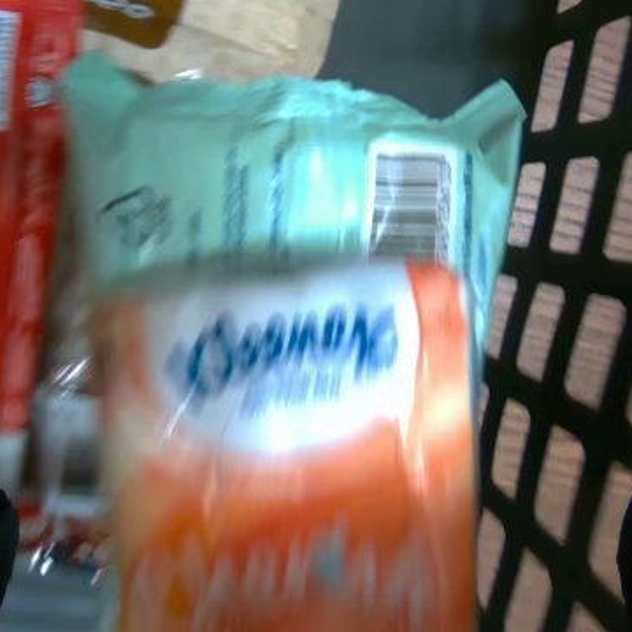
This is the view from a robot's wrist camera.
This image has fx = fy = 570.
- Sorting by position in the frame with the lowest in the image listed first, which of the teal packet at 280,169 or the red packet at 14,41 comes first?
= the teal packet
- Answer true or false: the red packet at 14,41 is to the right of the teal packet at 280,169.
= false
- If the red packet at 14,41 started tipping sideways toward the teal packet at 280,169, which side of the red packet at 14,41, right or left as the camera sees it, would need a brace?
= right
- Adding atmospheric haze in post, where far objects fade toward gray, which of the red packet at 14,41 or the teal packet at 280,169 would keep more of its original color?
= the teal packet
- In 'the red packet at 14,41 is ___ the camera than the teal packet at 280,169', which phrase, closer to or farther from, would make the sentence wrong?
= closer to
